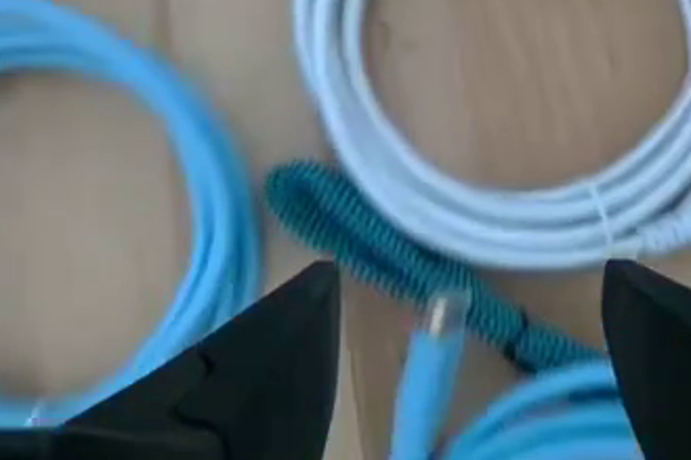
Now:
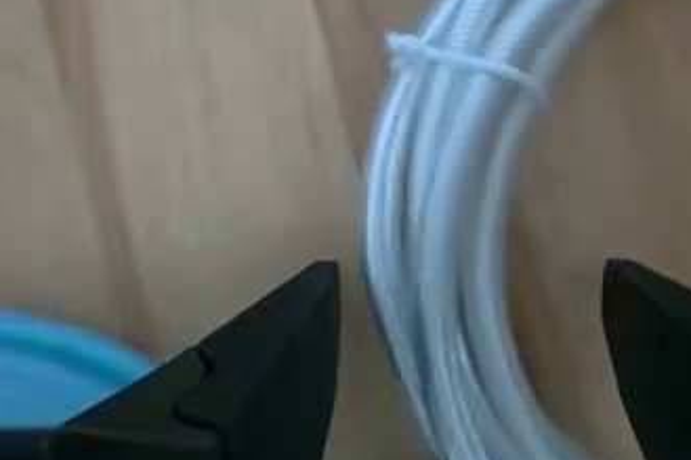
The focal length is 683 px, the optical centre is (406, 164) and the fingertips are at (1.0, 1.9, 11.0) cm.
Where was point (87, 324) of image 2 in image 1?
[136, 38]
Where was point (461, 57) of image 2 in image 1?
out of view
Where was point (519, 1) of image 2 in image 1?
out of view
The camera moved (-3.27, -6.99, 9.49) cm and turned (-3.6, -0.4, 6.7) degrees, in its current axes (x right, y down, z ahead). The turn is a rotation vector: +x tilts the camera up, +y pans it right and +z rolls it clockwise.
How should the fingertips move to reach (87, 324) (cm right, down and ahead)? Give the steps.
In image 1: (136, 38)
Lens distortion: small
Without the rotation = (136, 38) rotated by (3.6, 0.4, -6.7) degrees = (123, 26)
Shift in y = 26 - 324 = -298 px
Pixels from centre = 26 - 164 = -138 px
Depth = (focal length * move down - pixels from centre * move ahead) / shift = (683 * (-6.99) - (-138) * 9.49) / (-298) = (-4774.17 - (-1309.62)) / (-298) = -3464.55 / (-298) = 11.6 cm
Right of the camera = (x - centre x) * depth / focal length = (87 - 406) * 11.6 / 683 = -5.4 cm
Down from the camera = (y - centre y) * depth / focal length = (324 - 164) * 11.6 / 683 = 2.7 cm
Offset = (right, down, depth) - fingertips = (-5.4, 2.7, 11.6) - (1.0, 1.9, 11.0) = (-6.4, 0.8, 0.6) cm
Between the fingers? no
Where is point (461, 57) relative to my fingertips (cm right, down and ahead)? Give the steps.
In image 1: out of view, so can't triangulate
Depth ~ 10.0 cm
Right of the camera = (x - centre x) * depth / focal length = (461 - 406) * 10.0 / 683 = 0.8 cm
Down from the camera = (y - centre y) * depth / focal length = (57 - 164) * 10.0 / 683 = -1.6 cm
Offset = (right, down, depth) - fingertips = (0.8, -1.6, 10.0) - (1.0, 1.9, 11.0) = (-0.2, -3.5, -1.0) cm
Between the fingers? no
